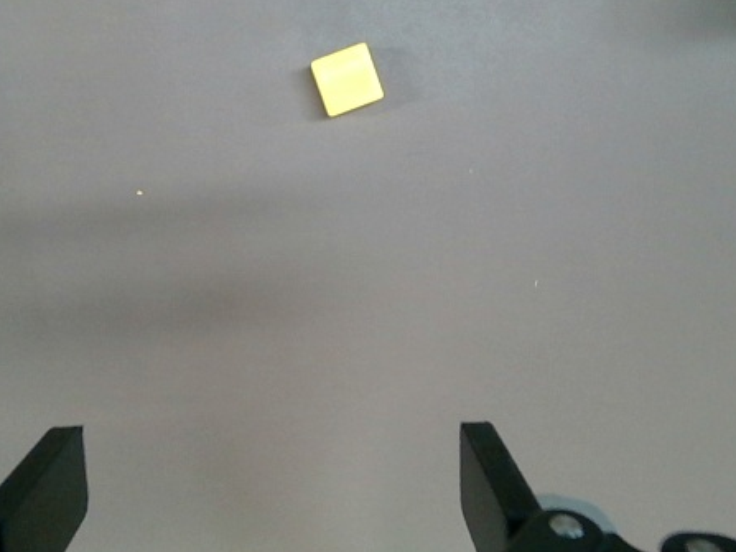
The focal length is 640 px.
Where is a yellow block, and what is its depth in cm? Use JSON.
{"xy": [348, 79], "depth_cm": 55.0}
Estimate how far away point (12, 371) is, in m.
0.632
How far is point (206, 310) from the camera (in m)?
0.624
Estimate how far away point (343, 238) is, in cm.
61.4
